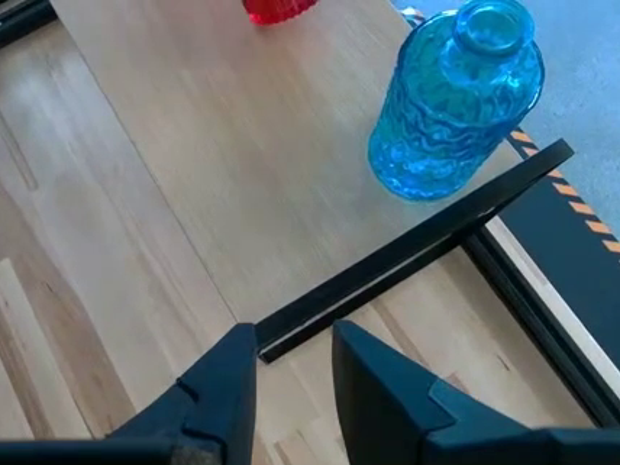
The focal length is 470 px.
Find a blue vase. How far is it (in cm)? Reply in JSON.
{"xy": [467, 78], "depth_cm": 19.1}
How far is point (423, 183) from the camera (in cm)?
25.6
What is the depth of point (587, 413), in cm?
37.8
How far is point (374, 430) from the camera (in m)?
0.078
